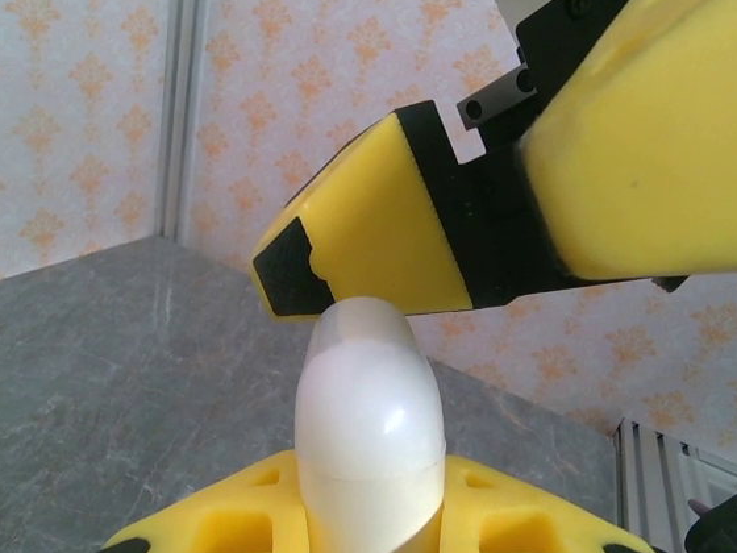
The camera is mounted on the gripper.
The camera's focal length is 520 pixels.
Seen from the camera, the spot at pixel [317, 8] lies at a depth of 66 centimetres.
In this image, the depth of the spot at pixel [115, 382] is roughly 49 centimetres.
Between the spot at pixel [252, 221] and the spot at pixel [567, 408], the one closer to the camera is the spot at pixel [567, 408].
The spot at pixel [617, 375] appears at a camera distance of 64 centimetres.
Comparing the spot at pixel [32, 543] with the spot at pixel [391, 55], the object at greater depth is the spot at pixel [391, 55].
